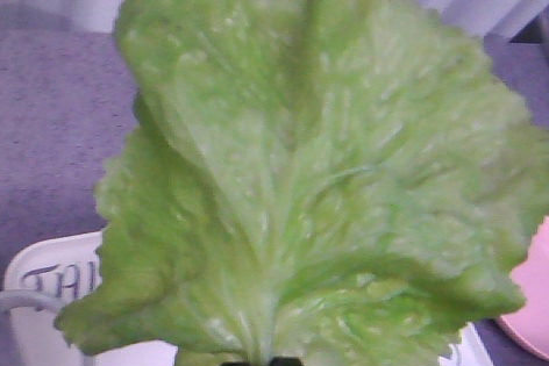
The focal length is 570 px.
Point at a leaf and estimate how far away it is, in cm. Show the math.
Pixel: (328, 174)
Endpoints: (107, 221), (542, 221)
Apparent span = 542 - 107 = 435 px
Real span ≈ 10.0 cm
Depth = focal length × real span / apparent span = 570 × 10.0 / 435 = 13.1 cm
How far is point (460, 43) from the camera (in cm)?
13.2
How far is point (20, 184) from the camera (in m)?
0.434
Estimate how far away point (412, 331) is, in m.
0.141
